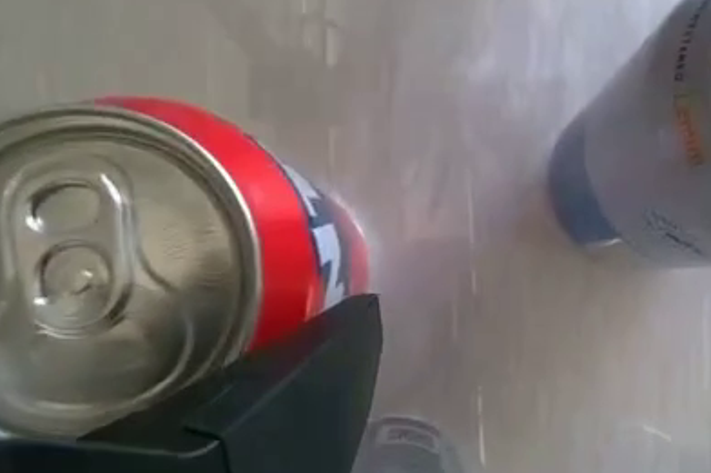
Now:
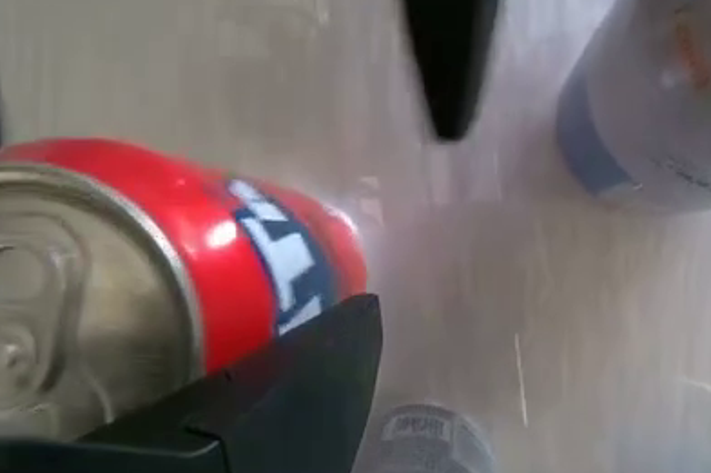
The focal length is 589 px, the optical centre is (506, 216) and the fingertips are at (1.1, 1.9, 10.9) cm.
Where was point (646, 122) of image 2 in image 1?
[640, 186]
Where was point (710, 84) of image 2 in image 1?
[704, 162]
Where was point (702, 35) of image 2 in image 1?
[700, 119]
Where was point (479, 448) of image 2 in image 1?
[463, 469]
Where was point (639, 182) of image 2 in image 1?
[621, 236]
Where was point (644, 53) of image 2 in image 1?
[643, 127]
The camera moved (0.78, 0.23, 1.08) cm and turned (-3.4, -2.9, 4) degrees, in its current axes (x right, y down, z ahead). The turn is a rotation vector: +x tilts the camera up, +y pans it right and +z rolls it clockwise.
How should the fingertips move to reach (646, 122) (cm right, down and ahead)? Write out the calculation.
In image 1: (640, 186)
Lens distortion: small
With the camera's turn undone = (640, 186) rotated by (3.4, 2.9, -4) degrees = (669, 140)
Parallax in x = 669 − 646 = 23 px
Pixels from centre = 669 − 506 = 163 px
Depth = (focal length × move right − pixels from centre × move ahead) / parallax = (589 × 0.78 − 163 × 1.08) / 23 = (459.42 − 176.04) / 23 = 283.38 / 23 = 12.3 cm
Right of the camera = (x − centre x) × depth / focal length = (646 − 506) × 12.3 / 589 = 2.9 cm
Down from the camera = (y − centre y) × depth / focal length = (122 − 216) × 12.3 / 589 = -2.0 cm
From the fingertips = (right, down, depth) − fingertips = (2.9, -2.0, 12.3) − (1.1, 1.9, 10.9) = (1.8, -3.9, 1.4) cm
Would the fingertips close on that exact spot? no
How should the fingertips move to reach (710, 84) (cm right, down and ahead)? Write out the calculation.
In image 1: (704, 162)
Lens distortion: small
With the camera's turn undone = (704, 162) rotated by (3.4, 2.9, -4) degrees = (734, 110)
Parallax in y = 110 − 84 = 26 px
Pixels from centre = 110 − 216 = -106 px
Depth = (focal length × move down − pixels from centre × move ahead) / parallax = (589 × 0.23 − (-106) × 1.08) / 26 = (135.47 − (-114.48)) / 26 = 249.95 / 26 = 9.6 cm
Right of the camera = (x − centre x) × depth / focal length = (710 − 506) × 9.6 / 589 = 3.3 cm
Down from the camera = (y − centre y) × depth / focal length = (84 − 216) × 9.6 / 589 = -2.2 cm
From the fingertips = (right, down, depth) − fingertips = (3.3, -2.2, 9.6) − (1.1, 1.9, 10.9) = (2.2, -4.1, -1.3) cm
Would the fingertips close on that exact spot? no
